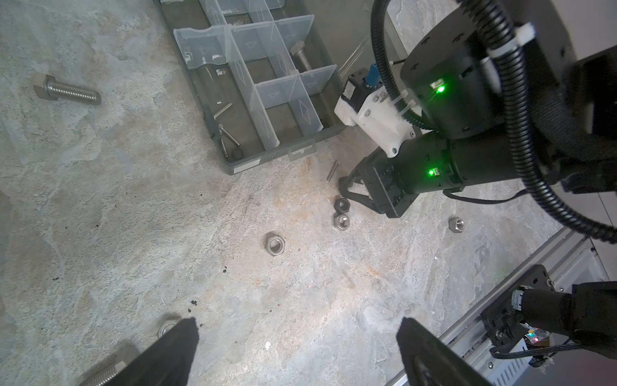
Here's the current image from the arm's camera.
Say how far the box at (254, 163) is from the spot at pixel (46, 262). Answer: 22.6 cm
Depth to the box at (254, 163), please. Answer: 27.4 cm
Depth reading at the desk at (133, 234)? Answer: 24.0 cm
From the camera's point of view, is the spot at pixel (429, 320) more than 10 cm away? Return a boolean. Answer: True
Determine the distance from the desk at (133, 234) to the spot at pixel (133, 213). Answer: 2.2 cm
